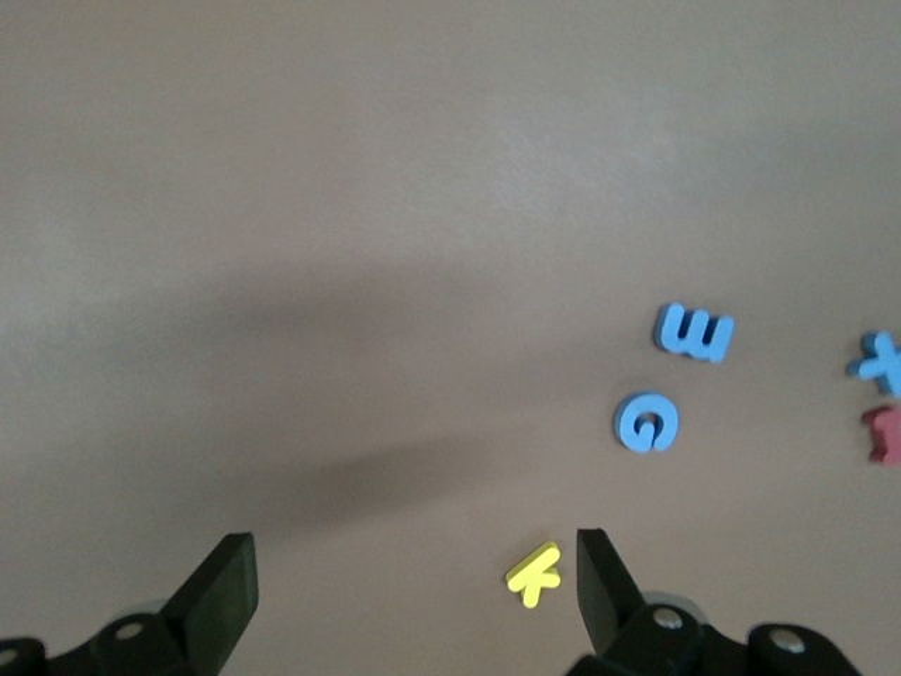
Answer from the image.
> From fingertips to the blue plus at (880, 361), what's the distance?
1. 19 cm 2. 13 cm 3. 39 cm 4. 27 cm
4. 27 cm
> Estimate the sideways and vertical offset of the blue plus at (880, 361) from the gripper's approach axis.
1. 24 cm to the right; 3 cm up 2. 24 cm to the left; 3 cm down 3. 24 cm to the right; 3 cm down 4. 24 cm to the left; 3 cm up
1. 24 cm to the right; 3 cm up
